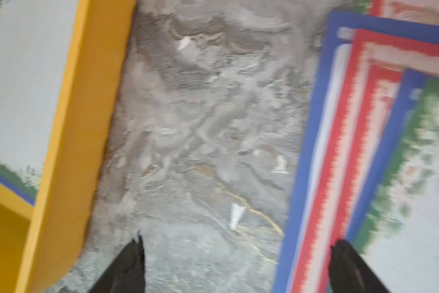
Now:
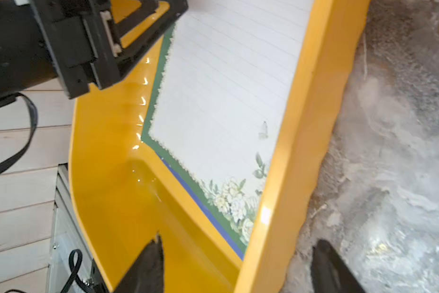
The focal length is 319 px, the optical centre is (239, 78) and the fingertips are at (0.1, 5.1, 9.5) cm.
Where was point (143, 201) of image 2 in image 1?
out of view
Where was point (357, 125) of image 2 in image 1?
[132, 94]
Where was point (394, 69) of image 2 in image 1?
[150, 55]
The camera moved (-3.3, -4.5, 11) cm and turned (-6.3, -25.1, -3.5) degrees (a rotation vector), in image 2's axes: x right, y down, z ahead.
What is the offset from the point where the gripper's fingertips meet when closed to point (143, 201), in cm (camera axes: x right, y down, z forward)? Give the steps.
In image 1: out of view, so can't triangulate
Estimated depth ≈ 31.5 cm
Right of the camera ≈ -9.4 cm
Down from the camera ≈ 11.3 cm
Offset = (right, down, depth) - fingertips = (-9.4, 11.3, 31.5) - (0.1, 5.1, 9.5) = (-9.5, 6.2, 22.0) cm
Would closing now pinch that exact spot? no
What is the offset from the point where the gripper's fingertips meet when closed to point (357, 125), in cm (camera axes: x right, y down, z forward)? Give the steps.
In image 1: (132, 94)
Lens distortion: small
With the camera's turn undone = (132, 94) rotated by (6.3, 25.1, 3.5) degrees = (276, 56)
Parallax in x = 276 - 357 = -81 px
Pixels from centre = 276 - 239 = 37 px
Depth = (focal length × move right - pixels from centre × move ahead) / parallax = (319 × (-3.3) - 37 × 11) / (-81) = (-1052.7 - 407) / (-81) = -1459.7 / (-81) = 18.0 cm
Right of the camera ≈ 6.7 cm
Down from the camera ≈ 2.5 cm
Offset = (right, down, depth) - fingertips = (6.7, 2.5, 18.0) - (0.1, 5.1, 9.5) = (6.6, -2.6, 8.5) cm
Would closing now pinch that exact spot? no
